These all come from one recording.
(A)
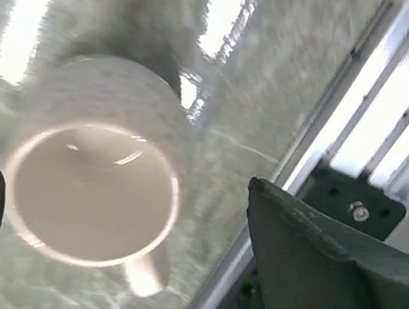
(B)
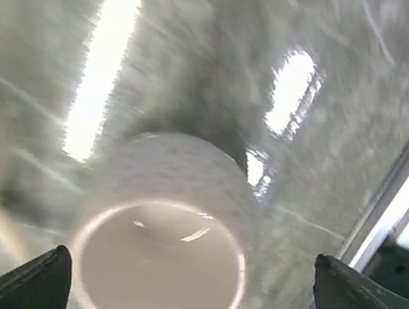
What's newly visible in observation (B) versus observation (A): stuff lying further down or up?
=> up
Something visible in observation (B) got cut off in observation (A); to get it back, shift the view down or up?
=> up
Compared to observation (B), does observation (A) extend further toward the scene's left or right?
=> right
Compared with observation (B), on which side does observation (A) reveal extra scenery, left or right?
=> right
